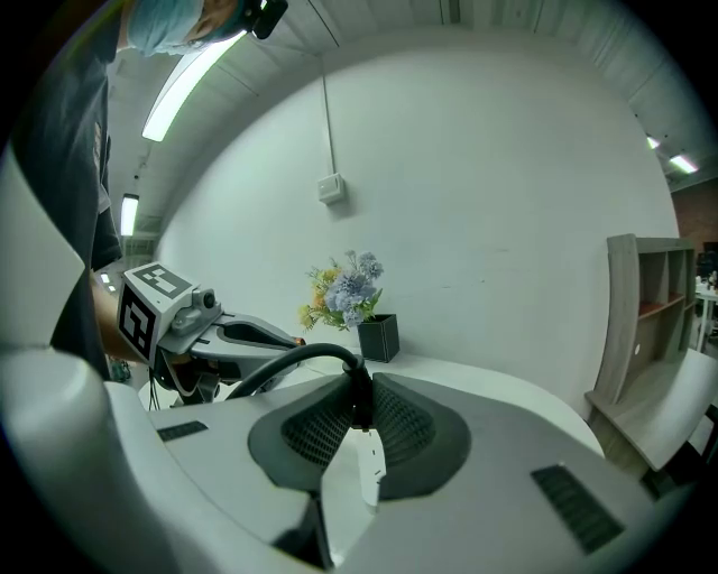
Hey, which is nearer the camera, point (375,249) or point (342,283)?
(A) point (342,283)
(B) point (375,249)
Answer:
(A) point (342,283)
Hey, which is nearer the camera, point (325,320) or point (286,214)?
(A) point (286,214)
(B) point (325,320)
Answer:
(B) point (325,320)
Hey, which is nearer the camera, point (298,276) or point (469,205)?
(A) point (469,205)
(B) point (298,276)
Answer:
(A) point (469,205)
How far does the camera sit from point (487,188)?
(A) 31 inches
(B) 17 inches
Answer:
(B) 17 inches
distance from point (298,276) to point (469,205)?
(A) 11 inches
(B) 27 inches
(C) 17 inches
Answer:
(B) 27 inches
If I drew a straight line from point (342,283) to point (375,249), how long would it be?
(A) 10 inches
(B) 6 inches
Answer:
(A) 10 inches
